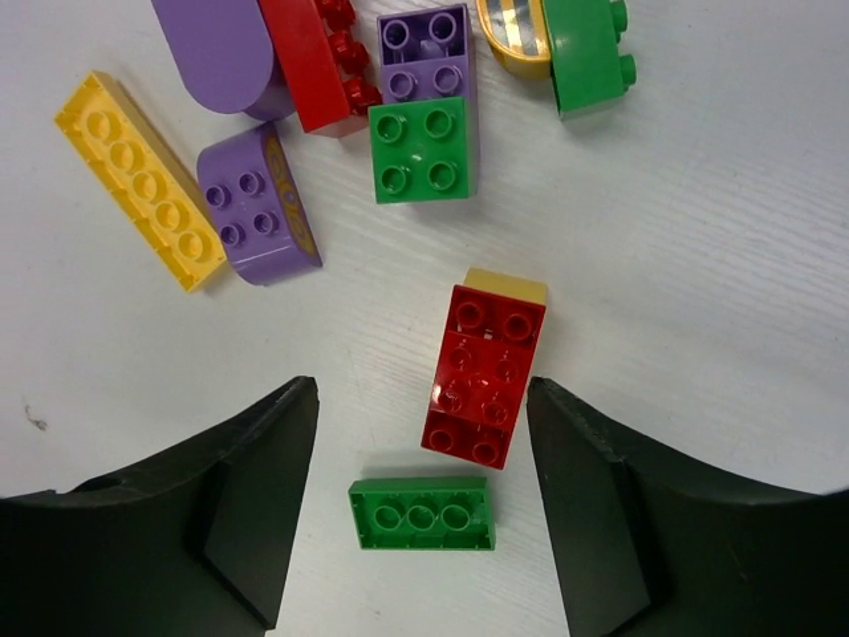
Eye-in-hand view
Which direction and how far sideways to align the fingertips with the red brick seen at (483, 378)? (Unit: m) Right by 0.022 meters.
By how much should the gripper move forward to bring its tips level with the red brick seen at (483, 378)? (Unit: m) 0.021 meters.
